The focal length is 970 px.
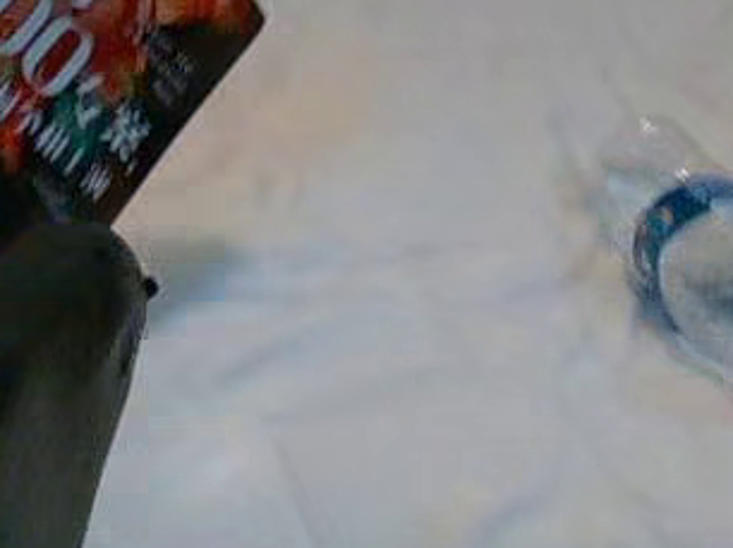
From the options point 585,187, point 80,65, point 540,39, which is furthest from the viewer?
point 540,39

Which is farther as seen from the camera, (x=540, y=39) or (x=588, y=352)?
(x=540, y=39)

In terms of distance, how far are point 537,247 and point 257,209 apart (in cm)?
13.4

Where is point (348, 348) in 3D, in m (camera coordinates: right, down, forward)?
(-0.008, 0.030, 0.395)

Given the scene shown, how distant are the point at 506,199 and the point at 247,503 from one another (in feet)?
0.739

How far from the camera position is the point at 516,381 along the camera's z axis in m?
0.390

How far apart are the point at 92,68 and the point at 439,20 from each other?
429mm

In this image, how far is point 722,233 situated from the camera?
408mm

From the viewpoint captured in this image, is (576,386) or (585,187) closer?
(576,386)

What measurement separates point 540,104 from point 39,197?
371mm

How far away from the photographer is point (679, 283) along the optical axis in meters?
0.417

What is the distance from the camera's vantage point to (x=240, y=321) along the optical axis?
399 mm

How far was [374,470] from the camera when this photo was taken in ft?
1.155

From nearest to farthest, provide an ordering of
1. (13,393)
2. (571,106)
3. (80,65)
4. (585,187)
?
(13,393) < (80,65) < (585,187) < (571,106)

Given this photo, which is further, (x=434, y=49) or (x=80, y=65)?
(x=434, y=49)

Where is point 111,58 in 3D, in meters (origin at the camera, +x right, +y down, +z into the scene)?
(-0.083, -0.070, 0.315)

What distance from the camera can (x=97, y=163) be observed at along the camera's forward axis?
321 millimetres

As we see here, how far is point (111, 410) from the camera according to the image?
0.319 feet

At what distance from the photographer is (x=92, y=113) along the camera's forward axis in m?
0.315

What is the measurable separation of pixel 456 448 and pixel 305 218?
0.147 m

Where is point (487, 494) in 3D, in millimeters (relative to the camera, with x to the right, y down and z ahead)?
(42, 78, 350)

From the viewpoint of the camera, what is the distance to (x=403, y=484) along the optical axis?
349 mm

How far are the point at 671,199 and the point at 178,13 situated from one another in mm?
229
